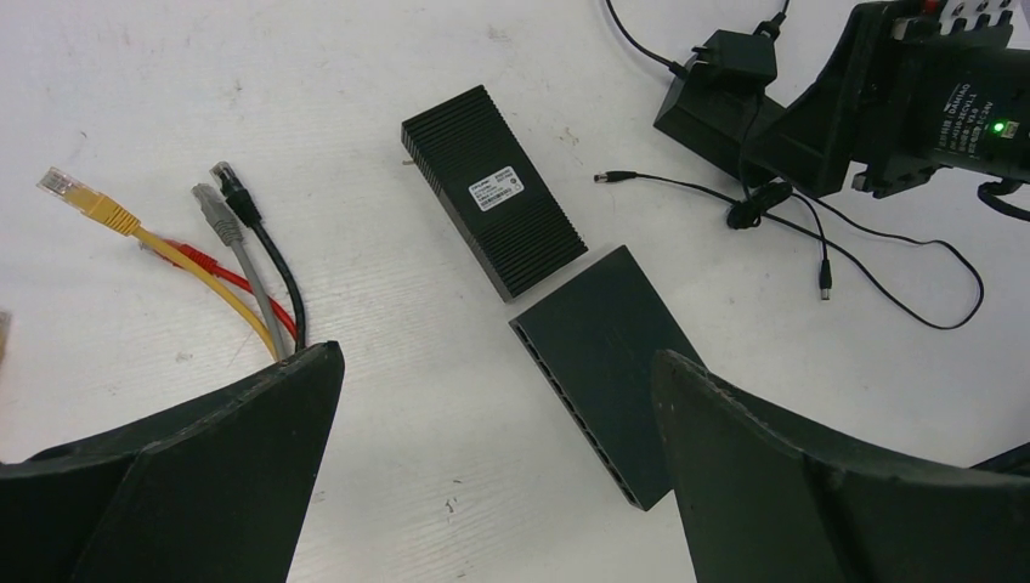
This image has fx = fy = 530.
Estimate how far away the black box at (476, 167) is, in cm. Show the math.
True span: about 13.9 cm
Endpoints: (437, 106), (546, 276)
Apparent span = sqrt((546 - 437)^2 + (276 - 106)^2) = 202 px
Depth = focal length * true span / apparent span = 530 * 13.9 / 202 = 36.5 cm
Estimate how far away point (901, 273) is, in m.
0.47
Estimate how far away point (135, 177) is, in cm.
33.1
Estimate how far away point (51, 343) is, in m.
0.31
